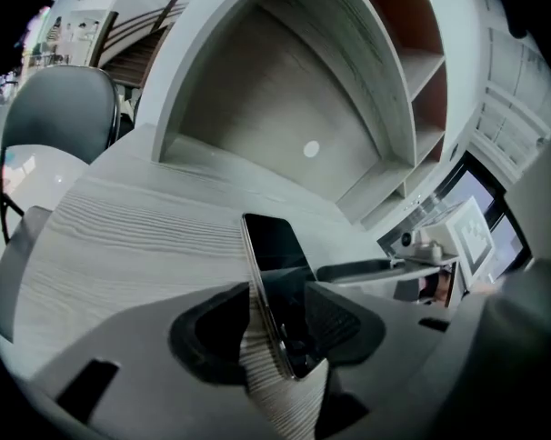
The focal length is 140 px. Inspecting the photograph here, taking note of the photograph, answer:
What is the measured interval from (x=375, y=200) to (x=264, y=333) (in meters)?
0.55

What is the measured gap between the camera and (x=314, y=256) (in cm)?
20.7

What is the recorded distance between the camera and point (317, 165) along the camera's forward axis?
396mm

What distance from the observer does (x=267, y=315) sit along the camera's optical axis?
0.317 ft

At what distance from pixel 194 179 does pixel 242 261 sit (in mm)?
122

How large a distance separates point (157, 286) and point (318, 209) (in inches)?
14.95

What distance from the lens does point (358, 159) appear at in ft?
1.38

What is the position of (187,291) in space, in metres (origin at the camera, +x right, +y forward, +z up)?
(-0.062, 0.082, -0.051)

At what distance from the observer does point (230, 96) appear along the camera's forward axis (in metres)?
0.20

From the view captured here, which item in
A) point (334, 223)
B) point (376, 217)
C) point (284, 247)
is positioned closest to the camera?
point (284, 247)

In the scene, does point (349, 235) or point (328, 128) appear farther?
point (349, 235)

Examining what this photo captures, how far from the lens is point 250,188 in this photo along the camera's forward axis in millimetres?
229

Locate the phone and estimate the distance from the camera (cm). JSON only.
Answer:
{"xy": [276, 259], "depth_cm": 14.3}

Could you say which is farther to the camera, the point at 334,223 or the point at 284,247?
the point at 334,223

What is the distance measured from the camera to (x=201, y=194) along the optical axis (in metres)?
0.15

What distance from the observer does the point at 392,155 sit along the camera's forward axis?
15.78 inches

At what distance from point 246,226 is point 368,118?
0.43 m

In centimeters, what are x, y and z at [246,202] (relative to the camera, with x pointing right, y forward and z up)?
(-4.2, 19.6, 2.6)
